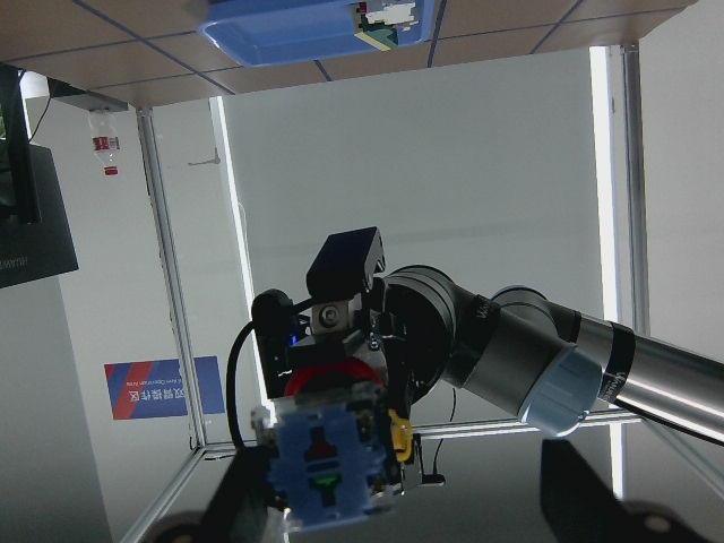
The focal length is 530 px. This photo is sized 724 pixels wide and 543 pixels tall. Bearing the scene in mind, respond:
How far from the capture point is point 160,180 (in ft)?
4.319

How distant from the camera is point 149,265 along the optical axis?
99.86 inches

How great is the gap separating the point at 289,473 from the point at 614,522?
0.266 feet

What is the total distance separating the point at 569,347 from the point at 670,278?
89.14 inches

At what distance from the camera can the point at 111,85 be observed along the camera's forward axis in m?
1.072

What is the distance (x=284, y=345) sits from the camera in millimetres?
344

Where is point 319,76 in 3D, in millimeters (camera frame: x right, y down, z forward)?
(-103, -451, 1216)

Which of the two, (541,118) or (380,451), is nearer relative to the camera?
(380,451)

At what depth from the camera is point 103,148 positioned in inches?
52.08

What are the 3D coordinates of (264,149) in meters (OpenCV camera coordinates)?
(-0.473, -0.575, 2.486)

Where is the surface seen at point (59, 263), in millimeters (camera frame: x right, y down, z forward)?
(-746, -21, 1285)

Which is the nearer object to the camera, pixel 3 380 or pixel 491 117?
pixel 491 117

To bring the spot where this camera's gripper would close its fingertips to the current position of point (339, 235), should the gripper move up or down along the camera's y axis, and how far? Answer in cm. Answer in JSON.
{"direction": "up", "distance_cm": 7.6}

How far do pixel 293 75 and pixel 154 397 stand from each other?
2.035m

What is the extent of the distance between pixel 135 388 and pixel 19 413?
0.675 meters

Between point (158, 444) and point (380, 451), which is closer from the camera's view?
point (380, 451)

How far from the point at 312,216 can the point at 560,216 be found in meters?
1.152

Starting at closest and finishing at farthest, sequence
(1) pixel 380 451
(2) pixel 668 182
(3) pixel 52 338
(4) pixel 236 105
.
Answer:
1. (1) pixel 380 451
2. (2) pixel 668 182
3. (4) pixel 236 105
4. (3) pixel 52 338

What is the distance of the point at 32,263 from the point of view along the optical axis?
3.873 feet

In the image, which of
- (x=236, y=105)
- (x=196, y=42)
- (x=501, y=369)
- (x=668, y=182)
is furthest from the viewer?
(x=236, y=105)

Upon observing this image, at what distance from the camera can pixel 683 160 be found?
2241 millimetres

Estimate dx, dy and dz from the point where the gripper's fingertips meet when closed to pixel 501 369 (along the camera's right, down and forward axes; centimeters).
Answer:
(9.6, 1.9, 25.2)

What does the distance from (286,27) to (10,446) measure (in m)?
2.927

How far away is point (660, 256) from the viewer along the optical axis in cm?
233.5

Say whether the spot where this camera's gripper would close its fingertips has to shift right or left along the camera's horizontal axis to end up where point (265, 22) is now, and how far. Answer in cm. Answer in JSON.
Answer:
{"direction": "left", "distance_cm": 16.5}

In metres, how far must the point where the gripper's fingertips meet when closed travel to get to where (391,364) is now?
0.106

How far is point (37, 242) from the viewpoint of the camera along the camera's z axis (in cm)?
121.1
